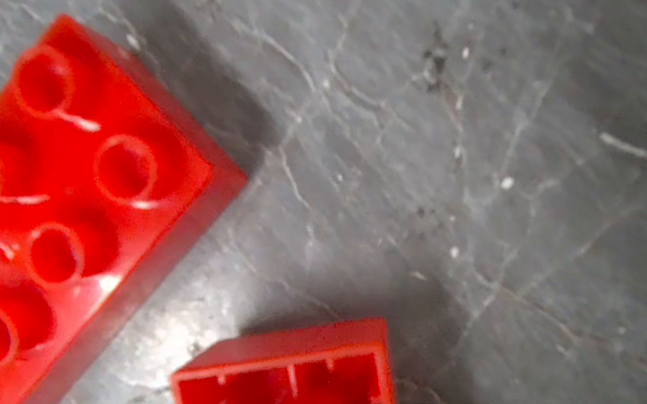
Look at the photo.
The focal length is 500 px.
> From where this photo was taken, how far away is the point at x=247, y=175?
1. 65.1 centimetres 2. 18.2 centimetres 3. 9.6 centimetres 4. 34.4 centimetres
3
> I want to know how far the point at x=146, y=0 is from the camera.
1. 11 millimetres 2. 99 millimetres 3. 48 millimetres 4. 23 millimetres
2
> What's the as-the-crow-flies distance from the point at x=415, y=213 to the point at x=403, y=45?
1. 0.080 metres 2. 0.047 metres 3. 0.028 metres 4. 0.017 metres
3
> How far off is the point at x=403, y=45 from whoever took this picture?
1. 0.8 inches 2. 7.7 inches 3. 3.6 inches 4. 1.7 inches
3
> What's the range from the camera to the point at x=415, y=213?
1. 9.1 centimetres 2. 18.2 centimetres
1
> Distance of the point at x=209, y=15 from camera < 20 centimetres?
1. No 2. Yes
2
